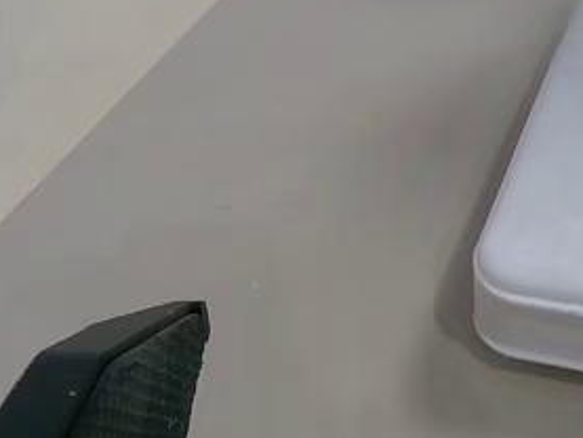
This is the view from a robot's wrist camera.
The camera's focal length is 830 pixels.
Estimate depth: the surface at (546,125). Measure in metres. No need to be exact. 0.22 metres
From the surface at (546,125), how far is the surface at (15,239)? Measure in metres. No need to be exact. 0.18 metres
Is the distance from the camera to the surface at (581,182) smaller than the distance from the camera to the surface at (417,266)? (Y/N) Y
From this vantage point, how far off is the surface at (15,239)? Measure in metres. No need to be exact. 0.30 metres
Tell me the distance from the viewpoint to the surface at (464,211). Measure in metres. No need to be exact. 0.25 metres
